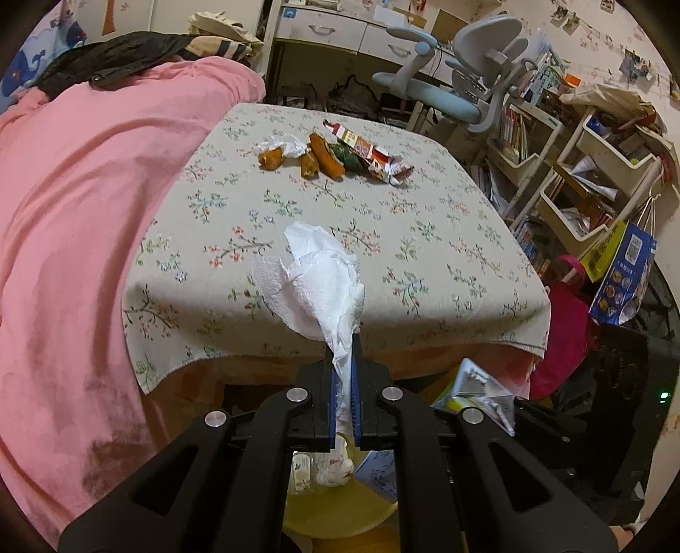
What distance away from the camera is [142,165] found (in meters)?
0.210

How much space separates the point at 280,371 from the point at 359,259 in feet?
0.725

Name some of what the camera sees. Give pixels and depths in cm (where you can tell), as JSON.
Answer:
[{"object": "small white tissue scrap", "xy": [285, 145], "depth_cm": 31.5}, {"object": "bed", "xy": [298, 221]}, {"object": "pink quilt", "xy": [77, 213]}, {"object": "crumpled white tissue", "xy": [319, 285], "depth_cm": 11.6}, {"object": "crumpled snack wrapper", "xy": [374, 160], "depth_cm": 33.0}, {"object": "small bottle", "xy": [302, 472], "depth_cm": 39.1}]

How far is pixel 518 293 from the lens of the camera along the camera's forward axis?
27.1 centimetres

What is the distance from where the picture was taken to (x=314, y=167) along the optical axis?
31.8cm

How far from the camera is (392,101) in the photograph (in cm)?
154.5

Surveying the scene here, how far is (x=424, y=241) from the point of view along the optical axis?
11.42 inches

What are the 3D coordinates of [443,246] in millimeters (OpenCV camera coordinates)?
(124, -35, 292)

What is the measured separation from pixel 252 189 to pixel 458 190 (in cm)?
35.3

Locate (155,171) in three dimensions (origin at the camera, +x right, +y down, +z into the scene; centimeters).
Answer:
(-21.3, -12.2, 23.2)

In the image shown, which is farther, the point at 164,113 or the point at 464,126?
the point at 464,126

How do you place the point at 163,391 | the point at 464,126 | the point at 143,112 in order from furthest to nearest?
1. the point at 464,126
2. the point at 143,112
3. the point at 163,391

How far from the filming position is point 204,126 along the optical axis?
0.354 metres

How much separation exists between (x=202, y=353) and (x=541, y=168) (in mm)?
1127

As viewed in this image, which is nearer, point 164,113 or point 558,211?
point 164,113

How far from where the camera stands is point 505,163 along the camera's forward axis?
0.849m

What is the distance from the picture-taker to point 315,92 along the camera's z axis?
1.417 meters

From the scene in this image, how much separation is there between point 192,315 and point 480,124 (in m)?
0.972
